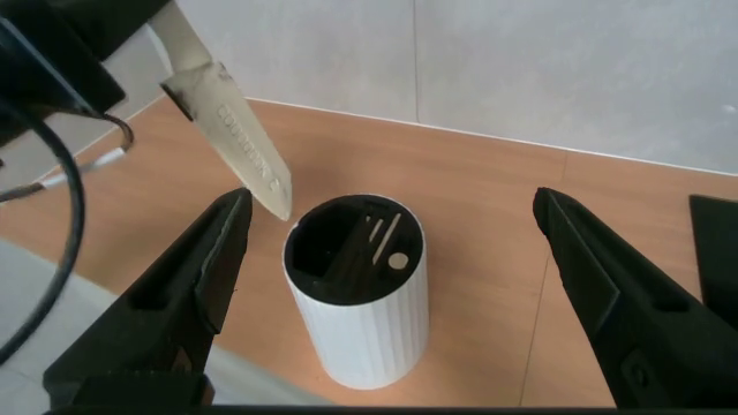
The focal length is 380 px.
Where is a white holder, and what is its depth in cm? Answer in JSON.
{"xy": [358, 329], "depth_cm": 36.5}
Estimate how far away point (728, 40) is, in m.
0.507
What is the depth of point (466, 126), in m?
0.776
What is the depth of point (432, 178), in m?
0.754
